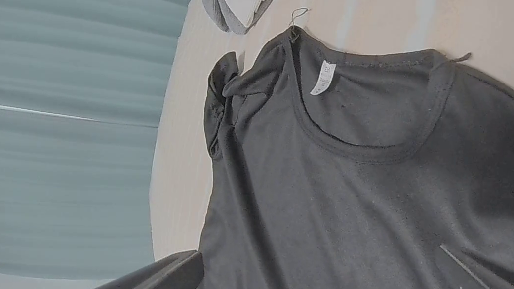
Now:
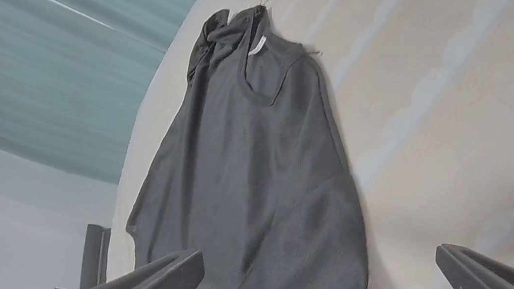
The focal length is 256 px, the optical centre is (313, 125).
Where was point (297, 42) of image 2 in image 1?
[407, 53]
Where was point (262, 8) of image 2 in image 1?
[297, 29]
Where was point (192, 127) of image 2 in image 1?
[248, 210]
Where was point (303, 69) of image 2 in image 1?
[469, 87]
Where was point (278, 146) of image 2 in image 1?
[470, 216]
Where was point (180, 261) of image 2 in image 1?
on the gripper
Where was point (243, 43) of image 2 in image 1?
[284, 84]
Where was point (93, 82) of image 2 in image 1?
[93, 181]
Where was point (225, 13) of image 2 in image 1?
[231, 57]
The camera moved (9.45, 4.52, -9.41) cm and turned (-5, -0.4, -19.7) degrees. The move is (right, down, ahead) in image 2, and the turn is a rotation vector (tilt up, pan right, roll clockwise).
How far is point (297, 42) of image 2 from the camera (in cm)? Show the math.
Match in image 1: (407, 53)
Lens distortion: small
Corrected for the turn = (407, 53) rotated by (5, 0.4, 19.7) degrees = (434, 66)
Disparity in x = 434 − 297 = 137 px
Pixels from centre = 434 − 313 = 121 px
Depth = (focal length × move right − pixels from centre × move ahead) ÷ disparity = (256 × 9.45 − 121 × (-9.41)) ÷ 137 = (2419.2 − (-1138.61)) ÷ 137 = 3557.81 ÷ 137 = 26.0 cm
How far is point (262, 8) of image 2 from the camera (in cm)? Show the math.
Match in image 1: (297, 29)
Lens distortion: too large to triangulate
Depth by eye ≈ 33.9 cm
